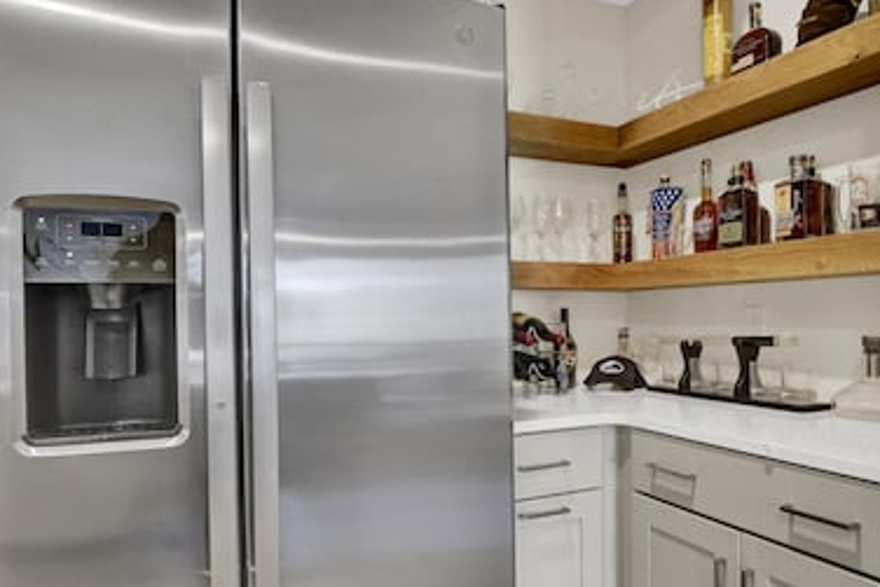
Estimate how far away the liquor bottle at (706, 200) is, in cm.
190.3
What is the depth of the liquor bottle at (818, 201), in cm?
161.6
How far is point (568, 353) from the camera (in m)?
2.082
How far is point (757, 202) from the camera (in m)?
1.813
